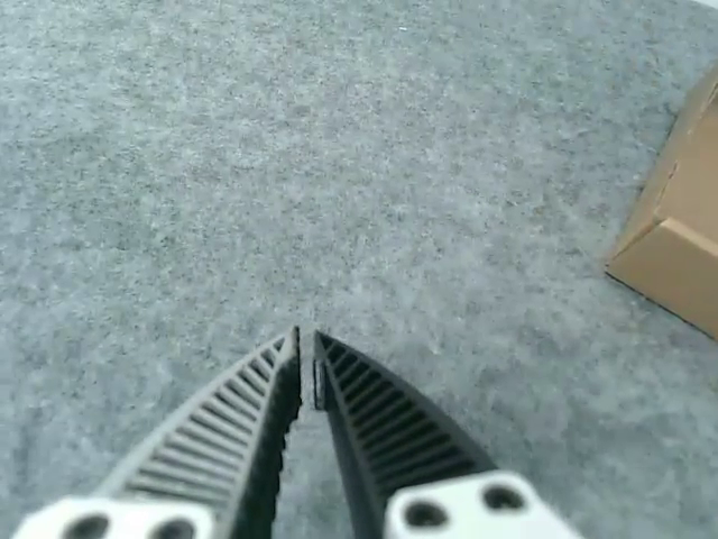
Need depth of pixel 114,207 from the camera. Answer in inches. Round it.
8 in.

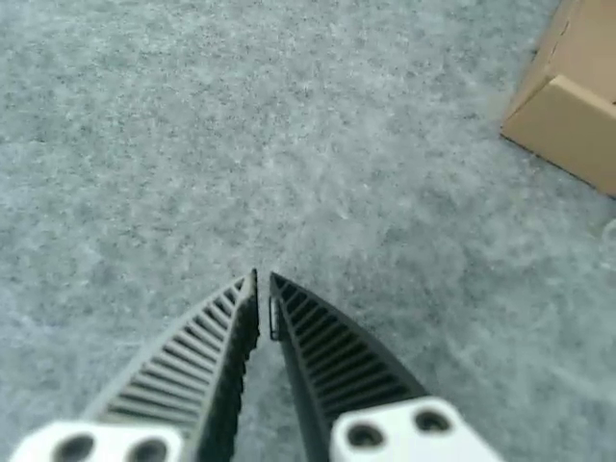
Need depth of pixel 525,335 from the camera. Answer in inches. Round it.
6 in.

